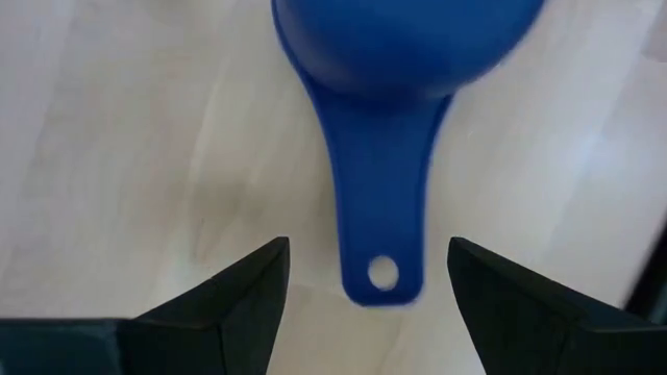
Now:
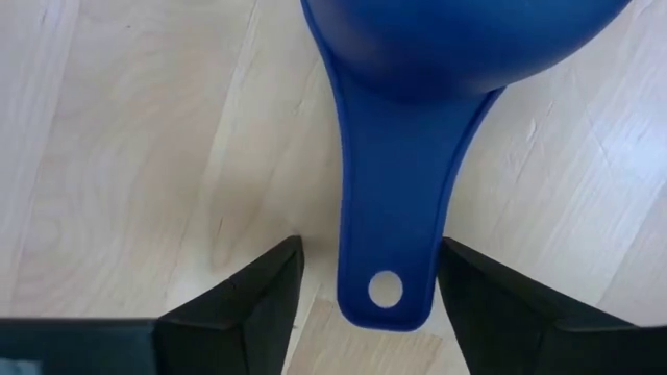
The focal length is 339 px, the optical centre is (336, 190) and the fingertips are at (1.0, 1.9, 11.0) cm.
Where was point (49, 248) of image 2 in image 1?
[38, 244]
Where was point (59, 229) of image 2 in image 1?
[48, 225]
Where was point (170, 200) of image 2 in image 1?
[156, 200]
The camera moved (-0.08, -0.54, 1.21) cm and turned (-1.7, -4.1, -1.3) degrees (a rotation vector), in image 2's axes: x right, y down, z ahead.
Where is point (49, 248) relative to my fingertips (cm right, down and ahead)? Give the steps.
In image 1: (38, 244)
Lens distortion: small
Corrected for the turn = (38, 244) rotated by (1.7, 4.1, 1.3) degrees = (79, 225)
Disparity in x = 79 - 49 = 30 px
Pixels from centre = 79 - 336 = -257 px
Depth = (focal length * move right - pixels from centre * move ahead) / disparity = (339 * (-0.08) - (-257) * 1.21) / 30 = (-27.12 - (-310.97)) / 30 = 283.85 / 30 = 9.5 cm
Right of the camera = (x - centre x) * depth / focal length = (49 - 336) * 9.5 / 339 = -8.0 cm
Down from the camera = (y - centre y) * depth / focal length = (248 - 190) * 9.5 / 339 = 1.6 cm
From the fingertips = (right, down, depth) - fingertips = (-8.0, 1.6, 9.5) - (1.0, 1.9, 11.0) = (-9.0, -0.3, -1.5) cm
Between the fingers? no
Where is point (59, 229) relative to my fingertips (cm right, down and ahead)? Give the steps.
In image 1: (48, 225)
Lens distortion: small
Corrected for the turn = (48, 225) rotated by (1.7, 4.1, 1.3) degrees = (87, 207)
Disparity in x = 87 - 59 = 28 px
Pixels from centre = 87 - 336 = -249 px
Depth = (focal length * move right - pixels from centre * move ahead) / disparity = (339 * (-0.08) - (-249) * 1.21) / 28 = (-27.12 - (-301.29)) / 28 = 274.17 / 28 = 9.8 cm
Right of the camera = (x - centre x) * depth / focal length = (59 - 336) * 9.8 / 339 = -8.0 cm
Down from the camera = (y - centre y) * depth / focal length = (229 - 190) * 9.8 / 339 = 1.1 cm
From the fingertips = (right, down, depth) - fingertips = (-8.0, 1.1, 9.8) - (1.0, 1.9, 11.0) = (-9.0, -0.8, -1.2) cm
Between the fingers? no
